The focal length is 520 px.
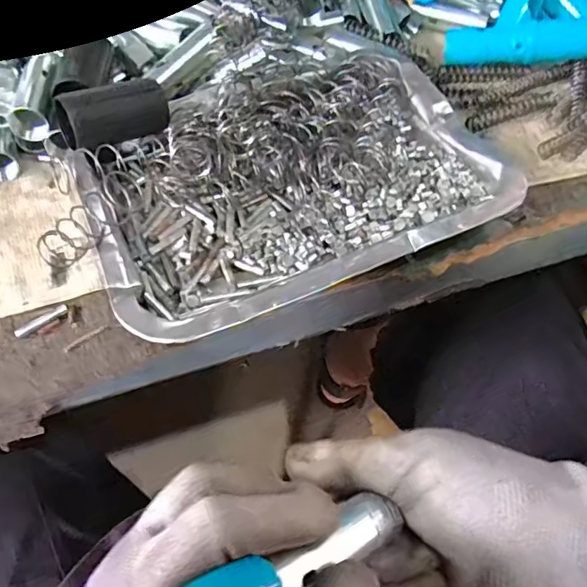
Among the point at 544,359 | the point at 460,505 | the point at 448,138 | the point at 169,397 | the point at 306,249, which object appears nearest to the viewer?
the point at 460,505

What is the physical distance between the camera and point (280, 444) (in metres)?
0.862

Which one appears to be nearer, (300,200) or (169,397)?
(300,200)

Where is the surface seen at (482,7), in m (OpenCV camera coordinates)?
(0.165, -0.251, 0.457)

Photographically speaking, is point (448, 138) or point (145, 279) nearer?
point (145, 279)

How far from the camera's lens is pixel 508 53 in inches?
16.31

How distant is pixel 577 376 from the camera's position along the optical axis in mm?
397

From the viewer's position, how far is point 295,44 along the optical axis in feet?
1.377

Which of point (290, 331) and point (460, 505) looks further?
point (290, 331)

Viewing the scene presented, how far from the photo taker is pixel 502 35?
407 millimetres

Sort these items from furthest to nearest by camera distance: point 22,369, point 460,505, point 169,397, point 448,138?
point 169,397 > point 448,138 > point 22,369 > point 460,505

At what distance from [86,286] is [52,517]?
6.35 inches

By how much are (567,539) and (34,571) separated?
302 mm

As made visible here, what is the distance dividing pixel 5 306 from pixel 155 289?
0.288ft

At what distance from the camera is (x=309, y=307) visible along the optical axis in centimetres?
34.2

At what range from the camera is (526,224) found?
34.8 centimetres

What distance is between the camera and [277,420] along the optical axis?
0.869 m

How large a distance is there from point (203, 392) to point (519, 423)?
0.565 metres

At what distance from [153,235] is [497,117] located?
0.275 meters

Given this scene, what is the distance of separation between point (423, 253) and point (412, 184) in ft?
0.161

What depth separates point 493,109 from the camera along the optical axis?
1.319 ft

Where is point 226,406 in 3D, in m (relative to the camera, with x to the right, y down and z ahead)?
(-0.111, 0.187, 0.860)

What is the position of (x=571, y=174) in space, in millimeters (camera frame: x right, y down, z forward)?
(196, -84, 369)
